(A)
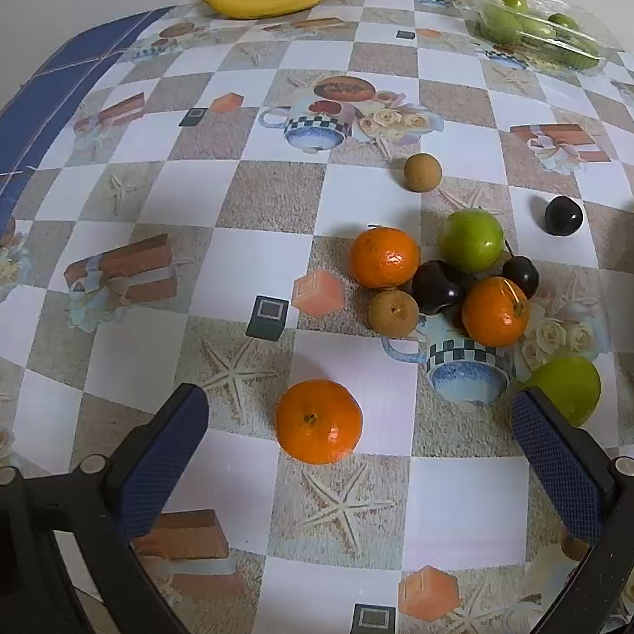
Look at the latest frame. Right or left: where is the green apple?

Right.

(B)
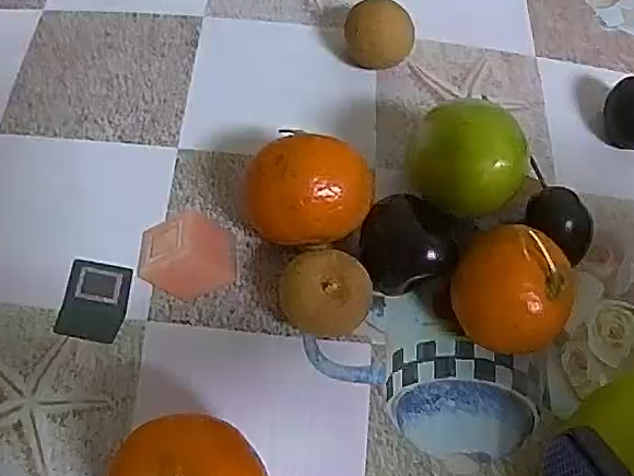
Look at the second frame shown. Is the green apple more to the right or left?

Right.

